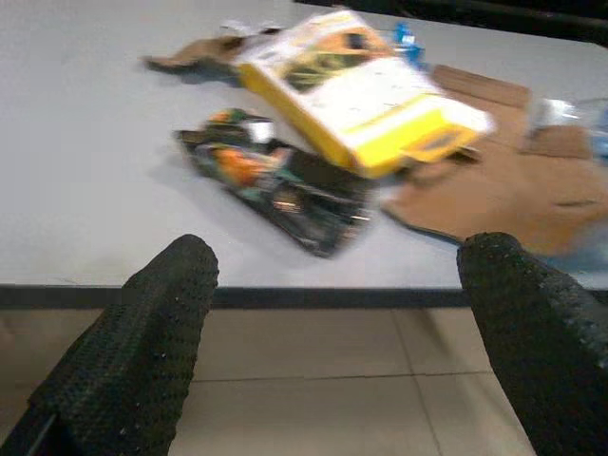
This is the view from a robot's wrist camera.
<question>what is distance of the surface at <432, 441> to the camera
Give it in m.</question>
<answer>0.823m</answer>
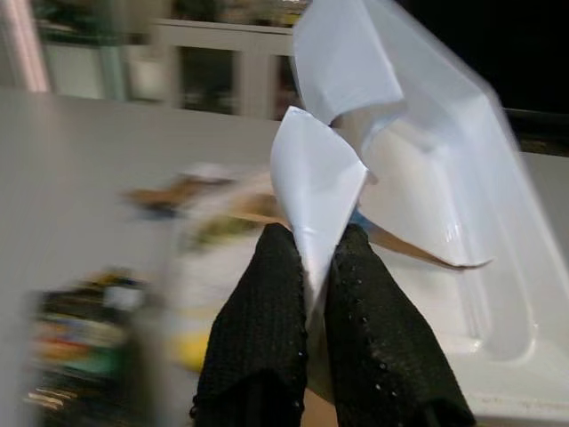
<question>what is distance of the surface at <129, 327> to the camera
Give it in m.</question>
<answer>0.226m</answer>
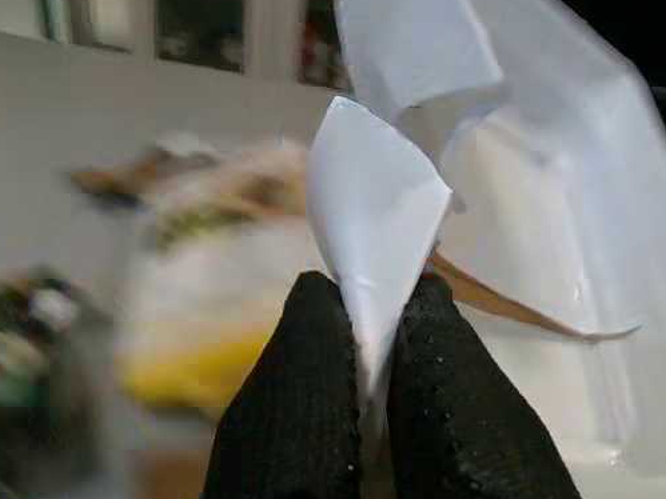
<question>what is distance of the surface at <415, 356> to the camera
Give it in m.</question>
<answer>0.069m</answer>
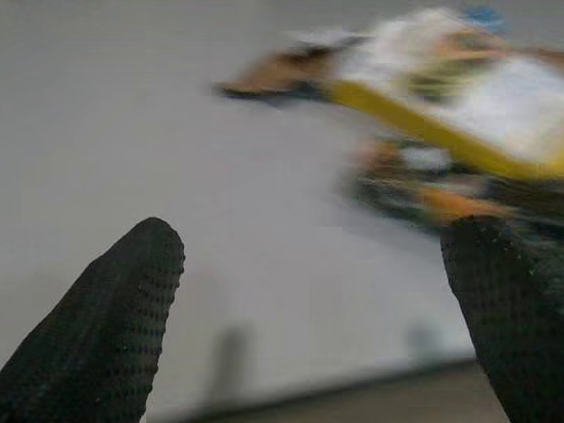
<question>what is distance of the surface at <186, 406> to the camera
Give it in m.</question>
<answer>0.160m</answer>
